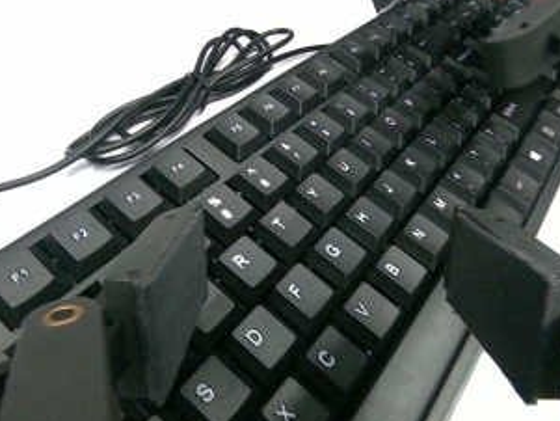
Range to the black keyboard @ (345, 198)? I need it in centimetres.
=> 15cm
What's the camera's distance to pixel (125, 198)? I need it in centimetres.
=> 13cm
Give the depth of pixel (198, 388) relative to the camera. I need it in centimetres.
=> 10cm
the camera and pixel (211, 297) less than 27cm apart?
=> yep
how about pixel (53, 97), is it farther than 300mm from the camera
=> nope
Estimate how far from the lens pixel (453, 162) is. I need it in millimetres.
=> 171mm
